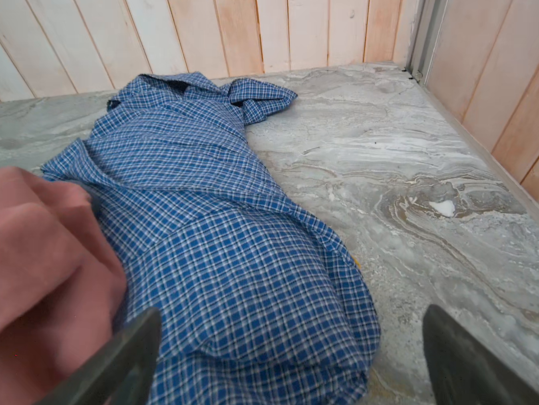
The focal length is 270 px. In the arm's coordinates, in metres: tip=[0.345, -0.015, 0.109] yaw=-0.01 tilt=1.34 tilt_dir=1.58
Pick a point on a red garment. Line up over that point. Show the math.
Red garment: pixel (25, 276)
Spot straight below the gripper: (296, 370)
Error right in the picture ≈ -0.113 m
Error up in the picture ≈ 0.021 m
Picture right, in the arm's axes = (cos(yaw), sin(yaw)) = (cos(-0.01), sin(-0.01)) = (1.000, -0.010)
Picture up, in the arm's axes = (-sin(yaw), cos(yaw)) = (0.010, 1.000)
Move = error right × picture right + error up × picture up = -0.113 × (1.000, -0.010) + 0.021 × (0.010, 1.000) = (-0.113, 0.022) m
New position = tip + move = (0.345, -0.015) + (-0.113, 0.022) = (0.232, 0.007) m
Length of the move = √((-0.113)² + 0.022²) = 0.115 m
Already lined up (within 0.02 m)? 0.115 ≥ 0.02, so no
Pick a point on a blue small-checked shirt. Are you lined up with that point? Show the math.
Blue small-checked shirt: pixel (249, 275)
Spot straight below the gripper: (296, 370)
Error right in the picture ≈ -0.025 m
Error up in the picture ≈ 0.041 m
Picture right, in the arm's axes = (cos(yaw), sin(yaw)) = (cos(-0.01), sin(-0.01)) = (1.000, -0.010)
Picture up, in the arm's axes = (-sin(yaw), cos(yaw)) = (0.010, 1.000)
Move = error right × picture right + error up × picture up = -0.025 × (1.000, -0.010) + 0.041 × (0.010, 1.000) = (-0.025, 0.041) m
New position = tip + move = (0.345, -0.015) + (-0.025, 0.041) = (0.320, 0.026) m
Length of the move = √((-0.025)² + 0.041²) = 0.048 m
Lined up (within 0.02 m)? 0.048 ≥ 0.02, so no
